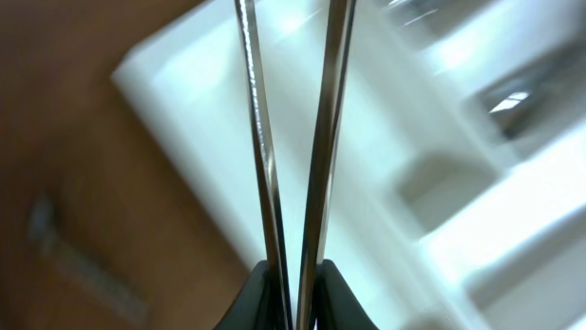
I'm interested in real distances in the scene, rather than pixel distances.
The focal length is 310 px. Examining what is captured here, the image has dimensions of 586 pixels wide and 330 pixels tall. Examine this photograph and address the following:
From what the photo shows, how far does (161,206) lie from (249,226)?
0.074 m

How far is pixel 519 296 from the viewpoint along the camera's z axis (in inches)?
9.17

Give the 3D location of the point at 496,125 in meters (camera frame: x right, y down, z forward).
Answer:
(0.165, -0.032, 0.246)

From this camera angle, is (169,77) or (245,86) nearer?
(169,77)

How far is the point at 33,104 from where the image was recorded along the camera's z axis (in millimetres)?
261

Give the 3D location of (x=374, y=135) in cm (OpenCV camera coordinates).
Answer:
(6.8, -2.4, 25.4)

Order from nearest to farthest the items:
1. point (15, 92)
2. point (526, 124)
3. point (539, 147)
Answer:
point (539, 147) < point (526, 124) < point (15, 92)

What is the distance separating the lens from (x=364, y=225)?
0.249 m

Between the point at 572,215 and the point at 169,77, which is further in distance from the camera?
the point at 572,215

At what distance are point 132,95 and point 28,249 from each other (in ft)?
0.495

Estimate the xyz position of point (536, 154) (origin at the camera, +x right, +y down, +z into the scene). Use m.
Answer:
(0.166, -0.007, 0.205)

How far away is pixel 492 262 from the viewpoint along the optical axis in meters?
0.244

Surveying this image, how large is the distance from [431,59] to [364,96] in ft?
0.198

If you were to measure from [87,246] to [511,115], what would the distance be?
36.2 cm

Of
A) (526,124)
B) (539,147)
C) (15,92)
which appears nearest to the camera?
(539,147)

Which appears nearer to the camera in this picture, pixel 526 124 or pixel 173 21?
pixel 526 124

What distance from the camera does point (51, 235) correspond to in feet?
0.827

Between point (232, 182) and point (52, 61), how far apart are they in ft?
0.607

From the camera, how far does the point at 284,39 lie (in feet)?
0.848

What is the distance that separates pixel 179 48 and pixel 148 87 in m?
0.035

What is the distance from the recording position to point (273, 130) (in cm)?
25.6

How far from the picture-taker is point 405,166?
9.87 inches

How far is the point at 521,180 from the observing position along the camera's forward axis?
208mm
